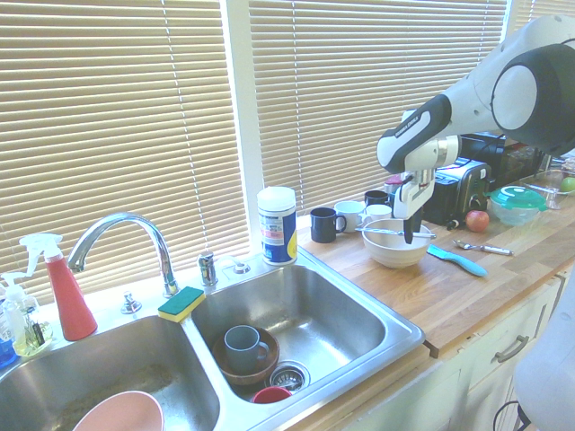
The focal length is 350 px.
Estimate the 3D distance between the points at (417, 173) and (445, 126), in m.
0.274
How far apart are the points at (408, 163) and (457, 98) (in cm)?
19.8
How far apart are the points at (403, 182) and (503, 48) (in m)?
0.393
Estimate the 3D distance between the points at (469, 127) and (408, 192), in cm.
27.7
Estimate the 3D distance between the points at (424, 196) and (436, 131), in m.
0.352
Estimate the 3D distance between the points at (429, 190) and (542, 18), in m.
0.554
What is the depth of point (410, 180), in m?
0.864
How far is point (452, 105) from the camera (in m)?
0.573
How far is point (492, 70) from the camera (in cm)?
48.9
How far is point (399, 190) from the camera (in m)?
0.832
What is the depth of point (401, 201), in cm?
84.6
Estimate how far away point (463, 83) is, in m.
0.562
